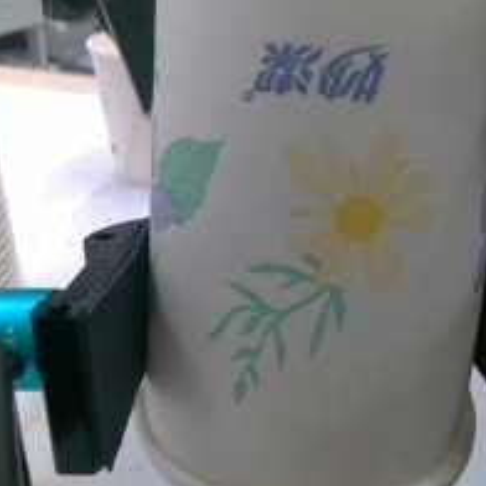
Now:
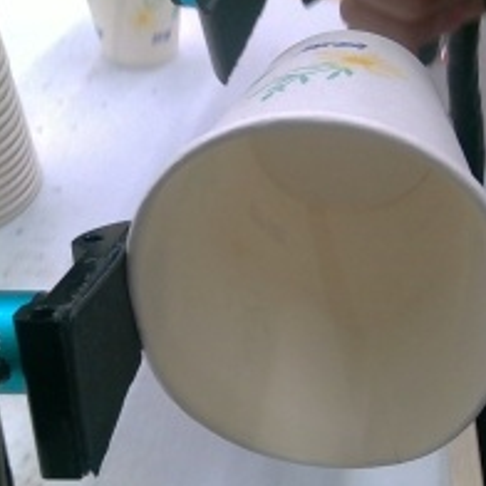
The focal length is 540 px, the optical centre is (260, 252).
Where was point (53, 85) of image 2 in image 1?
[56, 198]
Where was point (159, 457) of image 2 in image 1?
out of view
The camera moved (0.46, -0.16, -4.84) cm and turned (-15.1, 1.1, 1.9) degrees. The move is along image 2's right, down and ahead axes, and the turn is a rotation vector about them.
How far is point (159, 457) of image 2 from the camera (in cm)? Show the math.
In image 1: out of view, so can't triangulate
Depth ≈ 19.2 cm
